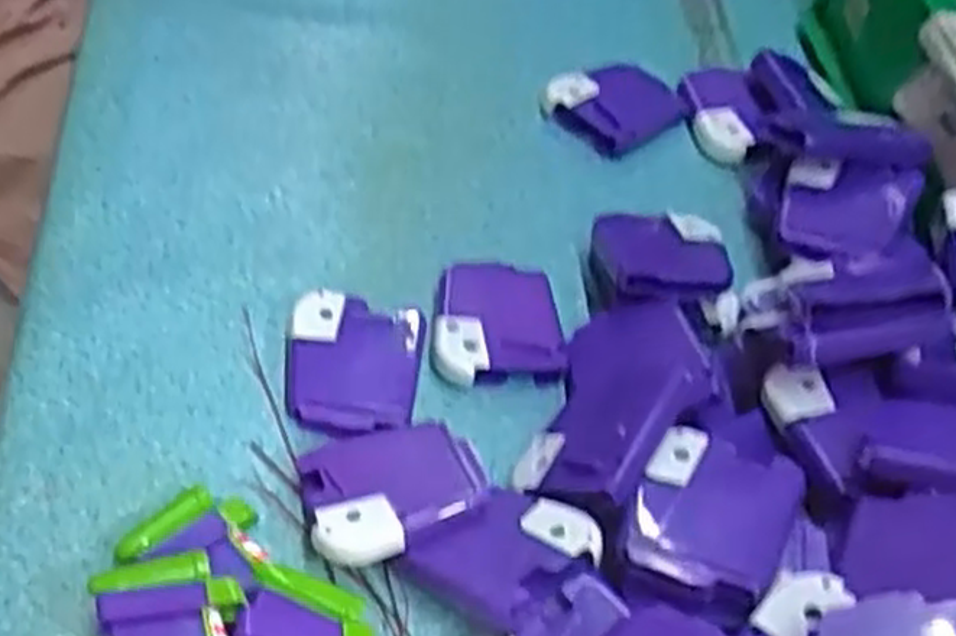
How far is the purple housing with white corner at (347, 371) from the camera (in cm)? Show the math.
Edge pixels: (335, 290), (335, 436)
Real size ≈ 5.6 cm
Size in pixels = 436 - 290 = 146 px
Focal length ≈ 1060 px
Distance = focal length · real size / size in pixels = 1060 · 5.6 / 146 = 40.7 cm
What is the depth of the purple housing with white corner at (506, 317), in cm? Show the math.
Edge pixels: (429, 340), (565, 341)
Real size ≈ 5.5 cm
Size in pixels = √((565 - 429)² + (341 - 340)²) = 136 px
Distance = focal length · real size / size in pixels = 1060 · 5.5 / 136 = 42.9 cm
